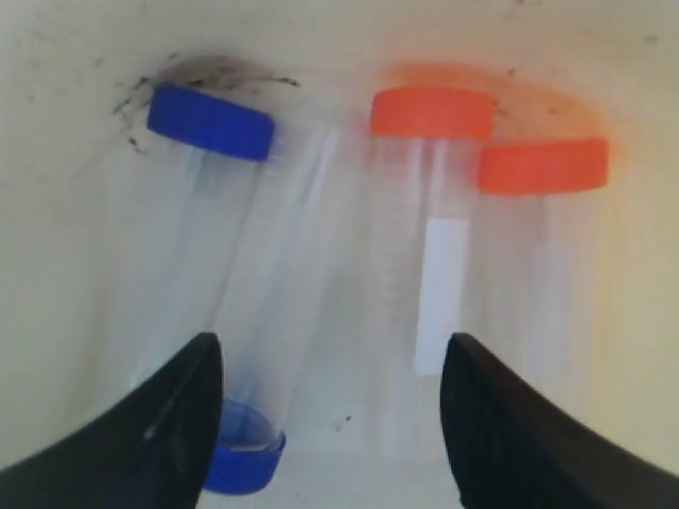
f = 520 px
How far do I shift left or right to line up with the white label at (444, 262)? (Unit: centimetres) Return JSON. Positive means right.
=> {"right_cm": 3.5}
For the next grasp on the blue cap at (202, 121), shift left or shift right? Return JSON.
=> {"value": "left"}
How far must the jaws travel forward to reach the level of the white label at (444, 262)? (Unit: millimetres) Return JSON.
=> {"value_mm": 53}
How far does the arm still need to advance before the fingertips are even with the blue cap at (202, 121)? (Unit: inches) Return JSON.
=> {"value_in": 1.7}
